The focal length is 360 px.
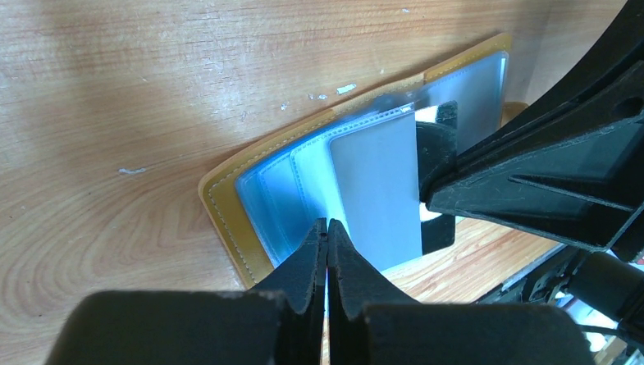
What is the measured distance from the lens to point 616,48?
0.13 metres

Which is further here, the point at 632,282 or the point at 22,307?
the point at 632,282

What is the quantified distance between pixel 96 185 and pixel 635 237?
19.8cm

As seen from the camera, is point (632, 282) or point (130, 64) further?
point (632, 282)

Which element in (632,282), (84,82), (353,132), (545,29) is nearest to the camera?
(84,82)

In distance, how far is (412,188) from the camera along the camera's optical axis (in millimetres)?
159

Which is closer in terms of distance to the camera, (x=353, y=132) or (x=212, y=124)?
(x=212, y=124)

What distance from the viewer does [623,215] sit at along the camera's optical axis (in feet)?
0.46

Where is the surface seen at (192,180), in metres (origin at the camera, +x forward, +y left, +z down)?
(0.118, 0.043, -0.001)

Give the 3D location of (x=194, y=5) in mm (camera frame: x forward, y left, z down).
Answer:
(96, 35, -48)

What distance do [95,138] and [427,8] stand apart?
0.13 metres

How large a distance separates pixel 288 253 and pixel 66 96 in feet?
0.30

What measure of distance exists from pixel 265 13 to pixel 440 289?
225 mm

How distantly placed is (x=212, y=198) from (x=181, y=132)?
2.5cm

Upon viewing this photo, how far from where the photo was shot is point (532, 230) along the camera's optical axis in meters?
0.16

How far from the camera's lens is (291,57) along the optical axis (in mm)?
118

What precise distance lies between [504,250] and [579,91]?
0.627 ft

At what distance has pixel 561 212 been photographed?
6.22 inches

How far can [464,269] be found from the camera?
269mm

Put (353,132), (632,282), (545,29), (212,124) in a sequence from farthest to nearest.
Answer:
(632,282) > (545,29) > (353,132) > (212,124)

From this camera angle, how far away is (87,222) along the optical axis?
0.11 meters

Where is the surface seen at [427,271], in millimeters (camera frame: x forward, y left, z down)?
(237, -71, 60)

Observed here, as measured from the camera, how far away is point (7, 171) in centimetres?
9.0
